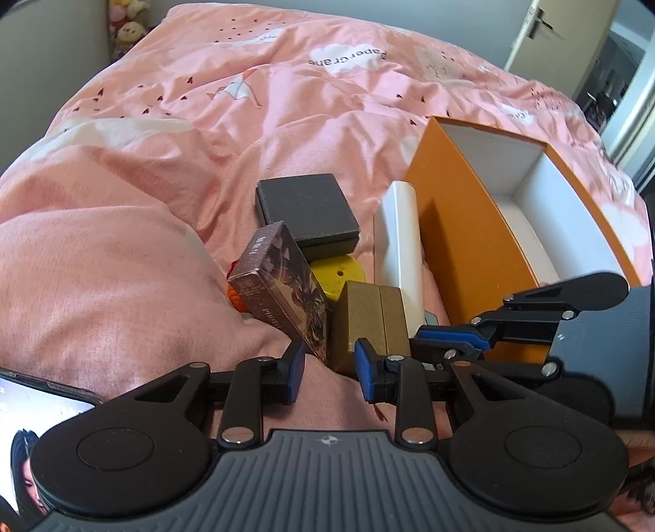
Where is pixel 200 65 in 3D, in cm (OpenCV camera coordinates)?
(-23.9, -38.9, 43.8)

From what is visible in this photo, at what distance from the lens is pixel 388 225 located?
0.910ft

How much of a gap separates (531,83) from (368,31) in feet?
2.730

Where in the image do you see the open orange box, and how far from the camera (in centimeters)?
[462,245], 25.8 centimeters

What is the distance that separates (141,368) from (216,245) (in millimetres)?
191

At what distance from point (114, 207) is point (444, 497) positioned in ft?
0.651

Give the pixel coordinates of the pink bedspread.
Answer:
(163,172)

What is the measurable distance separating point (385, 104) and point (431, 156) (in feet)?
0.826

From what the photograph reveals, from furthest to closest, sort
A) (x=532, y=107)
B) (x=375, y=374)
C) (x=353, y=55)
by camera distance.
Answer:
1. (x=532, y=107)
2. (x=353, y=55)
3. (x=375, y=374)

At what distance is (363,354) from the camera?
0.125 metres

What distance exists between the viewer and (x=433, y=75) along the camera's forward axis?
69.5 centimetres

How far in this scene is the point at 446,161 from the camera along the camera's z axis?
0.265 m

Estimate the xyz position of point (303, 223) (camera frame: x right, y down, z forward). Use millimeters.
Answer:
(-20, -40, 242)

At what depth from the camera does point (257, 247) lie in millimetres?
195

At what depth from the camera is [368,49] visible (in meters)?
0.530

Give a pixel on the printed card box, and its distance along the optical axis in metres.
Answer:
(283, 286), 0.193 metres

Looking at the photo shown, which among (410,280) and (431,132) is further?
(431,132)

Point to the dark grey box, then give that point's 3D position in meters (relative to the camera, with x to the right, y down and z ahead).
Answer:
[307,208], at (-0.018, -0.054, 0.252)

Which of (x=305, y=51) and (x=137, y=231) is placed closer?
(x=137, y=231)

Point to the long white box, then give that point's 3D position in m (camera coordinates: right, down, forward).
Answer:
(399, 242), at (0.060, -0.027, 0.254)

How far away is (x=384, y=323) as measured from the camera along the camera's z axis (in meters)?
0.205

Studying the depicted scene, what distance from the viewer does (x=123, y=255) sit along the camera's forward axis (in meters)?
0.121

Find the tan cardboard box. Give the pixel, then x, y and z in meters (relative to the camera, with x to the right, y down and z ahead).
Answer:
[370, 319], at (0.028, 0.031, 0.205)
